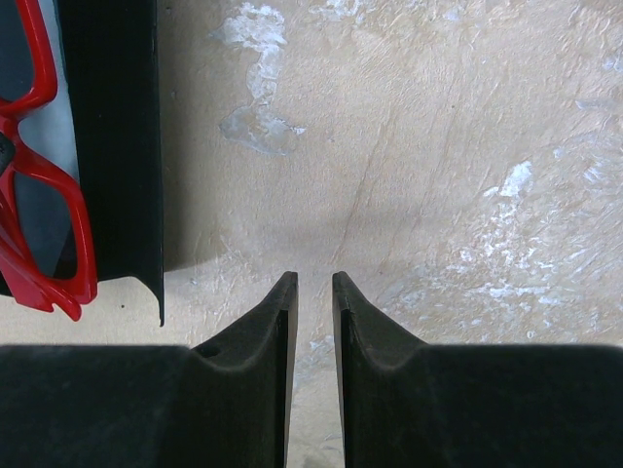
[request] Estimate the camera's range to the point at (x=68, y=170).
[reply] About 18.0 centimeters from the camera.
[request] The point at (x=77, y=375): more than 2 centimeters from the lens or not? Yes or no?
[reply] yes
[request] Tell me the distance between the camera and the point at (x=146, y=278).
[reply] Around 19.2 centimeters.
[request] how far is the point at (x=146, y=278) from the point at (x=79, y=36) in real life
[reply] About 11.0 centimeters.
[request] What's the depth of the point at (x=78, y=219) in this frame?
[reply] It's roughly 15.5 centimeters from the lens.
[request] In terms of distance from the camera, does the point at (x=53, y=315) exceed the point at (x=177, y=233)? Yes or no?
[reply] yes
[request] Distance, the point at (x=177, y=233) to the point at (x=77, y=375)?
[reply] ~16.5 centimeters
